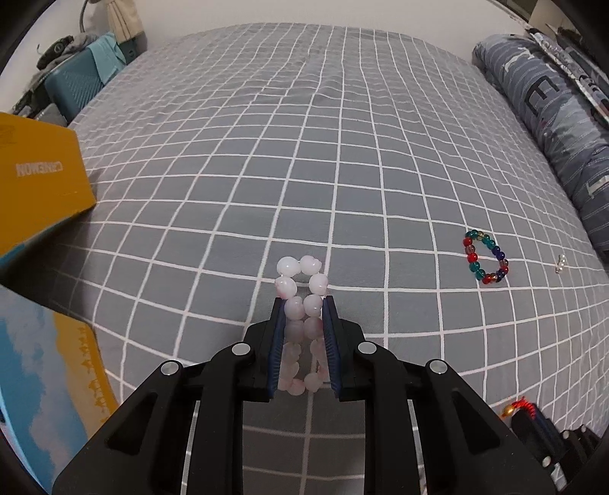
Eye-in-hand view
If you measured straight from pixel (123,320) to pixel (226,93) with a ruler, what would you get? 0.414 m
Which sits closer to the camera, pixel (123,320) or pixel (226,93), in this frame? pixel (123,320)
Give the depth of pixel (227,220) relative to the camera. 0.205 m
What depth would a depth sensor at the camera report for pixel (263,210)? 0.213 m
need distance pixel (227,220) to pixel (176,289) 0.077 m
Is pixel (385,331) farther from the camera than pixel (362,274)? no
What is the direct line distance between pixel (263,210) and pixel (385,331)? 0.147 m
